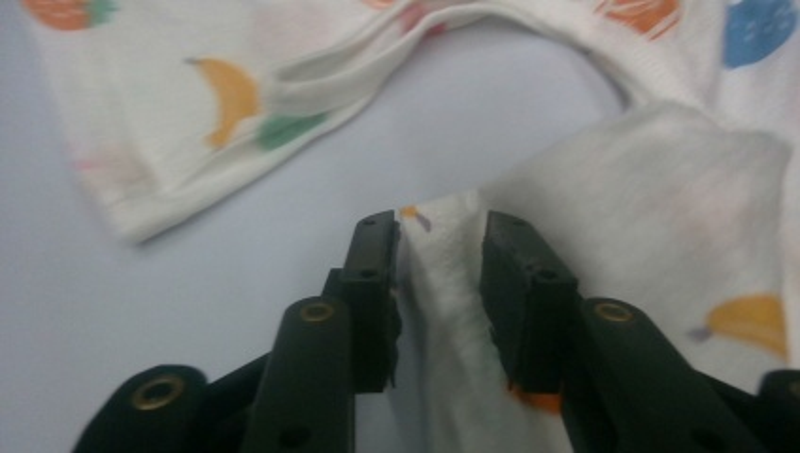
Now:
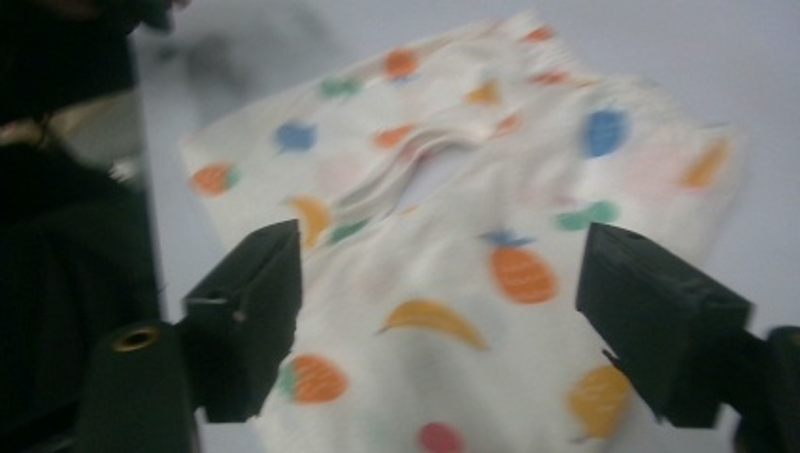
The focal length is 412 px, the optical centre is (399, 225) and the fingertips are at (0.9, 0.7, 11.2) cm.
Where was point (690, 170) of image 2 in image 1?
out of view
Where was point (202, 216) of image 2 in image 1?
[38, 59]
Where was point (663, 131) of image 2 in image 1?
out of view
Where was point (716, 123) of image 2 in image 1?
out of view
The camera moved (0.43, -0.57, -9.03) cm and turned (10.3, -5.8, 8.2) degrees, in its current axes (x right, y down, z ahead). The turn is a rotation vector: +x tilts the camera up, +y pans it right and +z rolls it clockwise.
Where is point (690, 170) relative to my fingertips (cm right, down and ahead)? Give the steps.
Match in image 1: out of view, so can't triangulate
Estimated depth ≈ 21.4 cm
Right of the camera ≈ 15.3 cm
Down from the camera ≈ -2.9 cm
Offset = (right, down, depth) - fingertips = (15.3, -2.9, 21.4) - (0.9, 0.7, 11.2) = (14.4, -3.6, 10.2) cm
Would the fingertips close on that exact spot? no
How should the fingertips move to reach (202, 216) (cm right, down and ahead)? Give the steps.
Match in image 1: (38, 59)
Lens distortion: small
With the camera's turn undone = (38, 59) rotated by (-10.3, 5.8, -8.2) degrees = (106, 192)
Shift in x = 106 - 202 = -96 px
Pixels from centre = 106 - 399 = -293 px
Depth = (focal length × move right - pixels from centre × move ahead) / shift = (412 × 0.43 - (-293) × (-9.03)) / (-96) = (177.16 - 2645.79) / (-96) = -2468.63 / (-96) = 25.7 cm
Right of the camera = (x - centre x) × depth / focal length = (202 - 399) × 25.7 / 412 = -12.3 cm
Down from the camera = (y - centre y) × depth / focal length = (216 - 225) × 25.7 / 412 = -0.6 cm
Offset = (right, down, depth) - fingertips = (-12.3, -0.6, 25.7) - (0.9, 0.7, 11.2) = (-13.2, -1.3, 14.5) cm
Would the fingertips close on that exact spot? no
